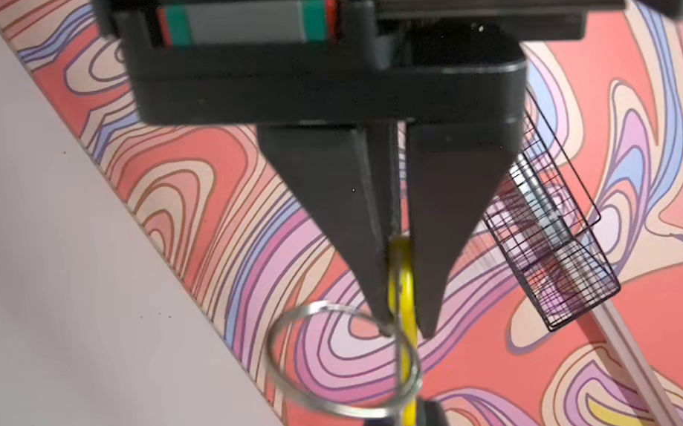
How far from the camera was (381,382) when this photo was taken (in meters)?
0.76

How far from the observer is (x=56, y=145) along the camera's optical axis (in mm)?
619

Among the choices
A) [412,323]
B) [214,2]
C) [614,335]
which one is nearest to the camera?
[214,2]

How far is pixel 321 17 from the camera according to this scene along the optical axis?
0.07 metres

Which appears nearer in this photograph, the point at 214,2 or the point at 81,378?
the point at 214,2

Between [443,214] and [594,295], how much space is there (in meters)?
0.68

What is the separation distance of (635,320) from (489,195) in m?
0.76

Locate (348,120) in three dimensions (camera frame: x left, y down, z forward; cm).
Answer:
(-0.2, -1.5, 8.4)

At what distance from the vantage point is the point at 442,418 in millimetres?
89

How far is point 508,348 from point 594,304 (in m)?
0.14

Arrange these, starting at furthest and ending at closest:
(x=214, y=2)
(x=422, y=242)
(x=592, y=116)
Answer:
(x=592, y=116)
(x=422, y=242)
(x=214, y=2)

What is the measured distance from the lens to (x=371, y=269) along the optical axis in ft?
0.38

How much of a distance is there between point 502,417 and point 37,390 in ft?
1.96

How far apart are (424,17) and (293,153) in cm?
3.3

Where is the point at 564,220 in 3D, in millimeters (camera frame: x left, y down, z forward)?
(-312, 9, 672)

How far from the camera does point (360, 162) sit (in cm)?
9.1

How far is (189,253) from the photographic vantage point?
0.73 metres

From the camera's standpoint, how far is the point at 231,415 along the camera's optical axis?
64.1 centimetres

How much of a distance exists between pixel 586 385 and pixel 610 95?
40.3cm

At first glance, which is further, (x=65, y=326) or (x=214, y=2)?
(x=65, y=326)

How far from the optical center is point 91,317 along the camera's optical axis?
0.53m

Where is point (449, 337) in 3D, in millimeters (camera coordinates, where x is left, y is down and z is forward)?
(-160, 165, 741)

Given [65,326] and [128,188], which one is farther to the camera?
[128,188]
